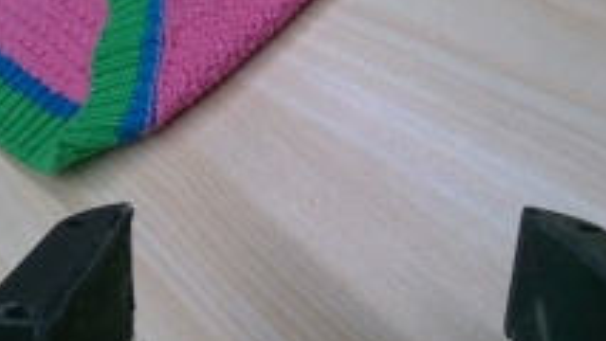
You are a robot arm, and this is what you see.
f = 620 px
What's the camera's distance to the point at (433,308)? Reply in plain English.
I'd say 12.9 centimeters.
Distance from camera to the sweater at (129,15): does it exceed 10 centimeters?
yes
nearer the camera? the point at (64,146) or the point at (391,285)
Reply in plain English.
Looks like the point at (391,285).
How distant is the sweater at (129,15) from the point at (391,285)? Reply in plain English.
I'd say 11.5 centimeters.
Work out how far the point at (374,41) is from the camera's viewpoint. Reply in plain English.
Somewhere near 16.7 centimeters.
